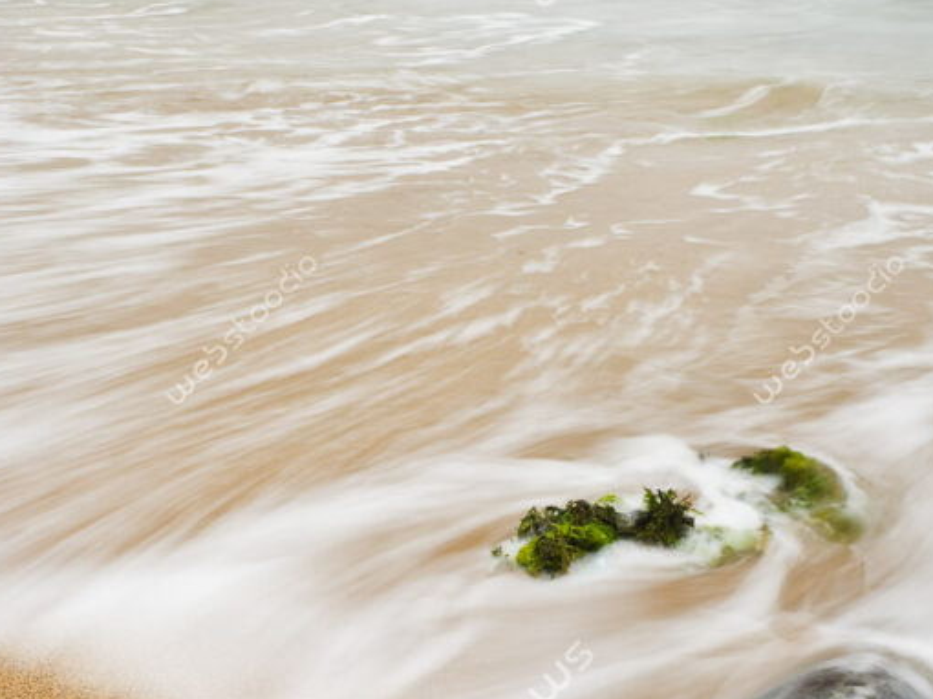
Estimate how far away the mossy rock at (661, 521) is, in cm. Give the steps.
Endpoints: (630, 523), (695, 523)
Physical size ~ 15.4 cm
Size in the image = 695 - 630 = 65 px
Focal length ~ 1010 px
Distance from the camera = focal length * physical size / size in the image = 1010 * 15.4 / 65 = 239.3 cm
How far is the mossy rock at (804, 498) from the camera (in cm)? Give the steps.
Endpoints: (734, 462), (860, 528)
Physical size ~ 36.2 cm
Size in the image = sqrt((860 - 734)**2 + (528 - 462)**2) = 142 px
Distance from the camera = focal length * physical size / size in the image = 1010 * 36.2 / 142 = 257.5 cm
